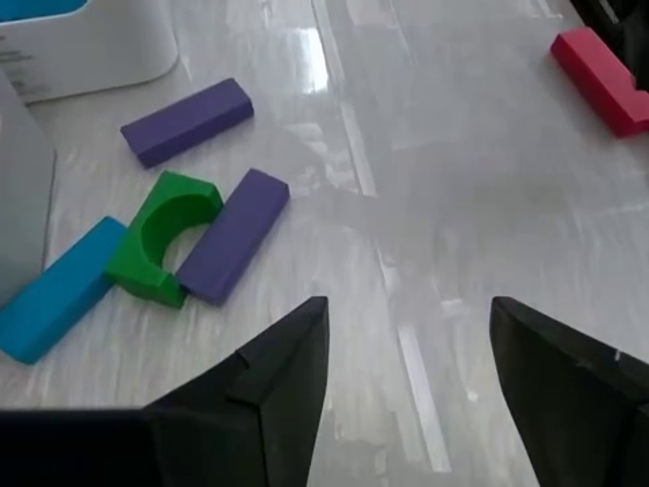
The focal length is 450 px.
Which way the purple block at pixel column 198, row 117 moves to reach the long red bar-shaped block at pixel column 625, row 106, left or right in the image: right.
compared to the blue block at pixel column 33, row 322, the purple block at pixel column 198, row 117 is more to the right in this shot.
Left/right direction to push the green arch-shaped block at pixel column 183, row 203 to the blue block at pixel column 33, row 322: left.
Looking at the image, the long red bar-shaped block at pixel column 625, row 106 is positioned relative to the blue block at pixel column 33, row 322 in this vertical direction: up.
